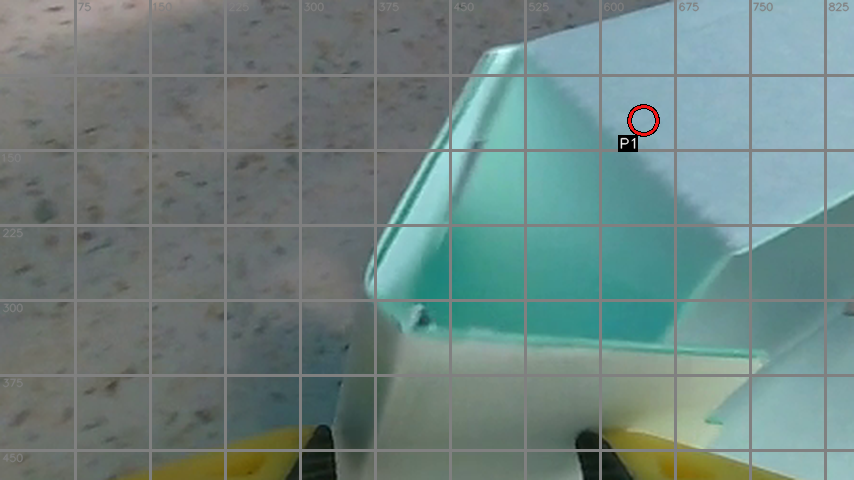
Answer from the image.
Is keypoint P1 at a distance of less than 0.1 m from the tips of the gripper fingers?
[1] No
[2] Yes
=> 2
